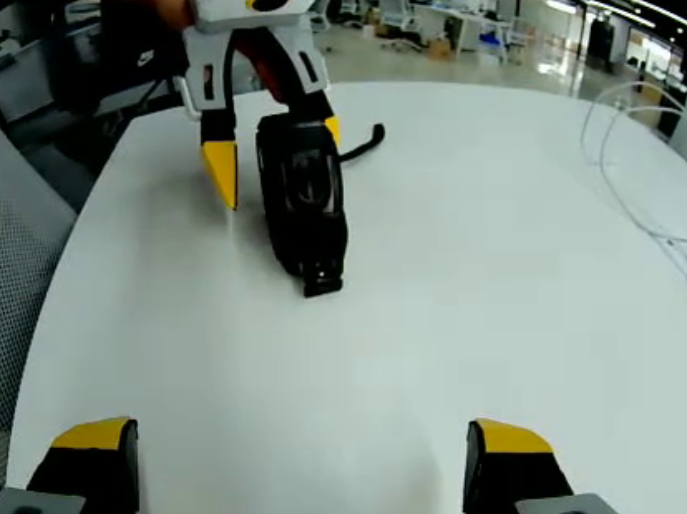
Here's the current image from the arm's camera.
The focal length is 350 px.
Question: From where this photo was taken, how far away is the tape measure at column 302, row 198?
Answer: The depth at the tape measure at column 302, row 198 is 191 mm.

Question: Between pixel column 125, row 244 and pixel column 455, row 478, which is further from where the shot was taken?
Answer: Seen from the camera, of pixel column 455, row 478 and pixel column 125, row 244 the further one is pixel column 125, row 244.

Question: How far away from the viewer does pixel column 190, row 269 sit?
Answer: The camera sees pixel column 190, row 269 at a depth of 223 mm.

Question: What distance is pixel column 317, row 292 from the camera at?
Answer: The depth of pixel column 317, row 292 is 209 mm.

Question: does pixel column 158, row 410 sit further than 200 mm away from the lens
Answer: nope

